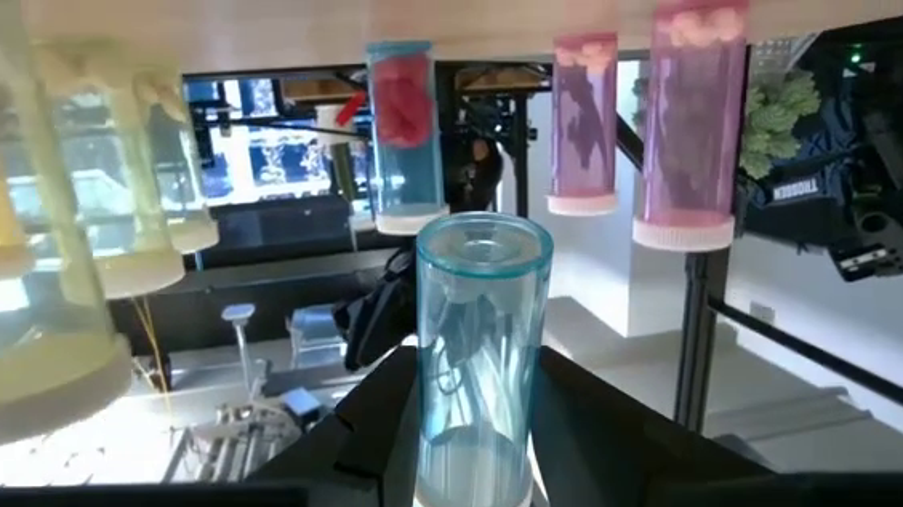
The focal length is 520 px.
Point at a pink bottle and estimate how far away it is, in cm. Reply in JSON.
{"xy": [697, 85], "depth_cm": 13.8}
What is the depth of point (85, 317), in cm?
8.3
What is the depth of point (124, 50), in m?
0.131
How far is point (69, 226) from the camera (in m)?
0.082
